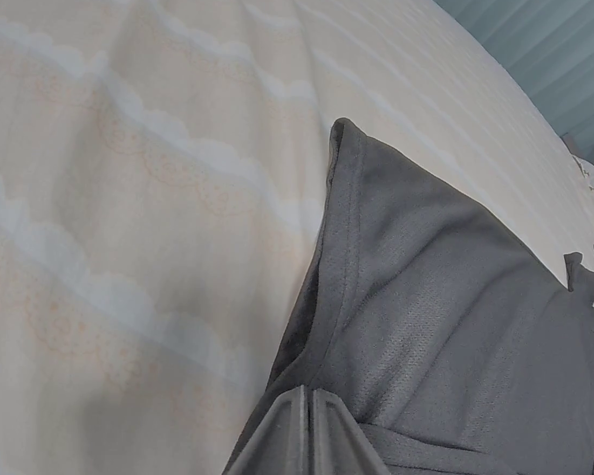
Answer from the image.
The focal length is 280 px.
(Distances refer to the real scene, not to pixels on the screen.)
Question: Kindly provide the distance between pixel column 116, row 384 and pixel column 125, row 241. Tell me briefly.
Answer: I get 52 mm.

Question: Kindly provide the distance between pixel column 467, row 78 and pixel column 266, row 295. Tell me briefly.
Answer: I get 535 mm.

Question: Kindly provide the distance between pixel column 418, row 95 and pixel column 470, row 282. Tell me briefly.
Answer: I get 210 mm.

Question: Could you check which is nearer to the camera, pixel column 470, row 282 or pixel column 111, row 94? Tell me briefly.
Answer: Pixel column 111, row 94 sits closer.

